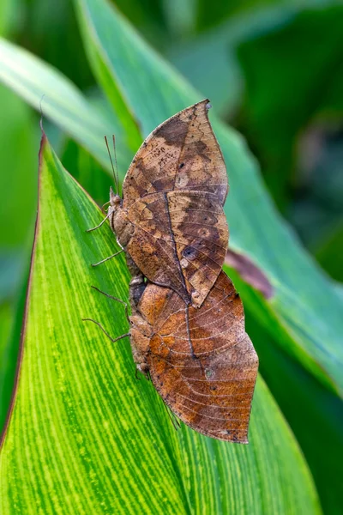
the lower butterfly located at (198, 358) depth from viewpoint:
27.8 cm
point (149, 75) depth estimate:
39.0 cm
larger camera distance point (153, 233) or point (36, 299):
Point (153, 233)
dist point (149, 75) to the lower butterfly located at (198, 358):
16.0 cm
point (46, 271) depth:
24.3 cm
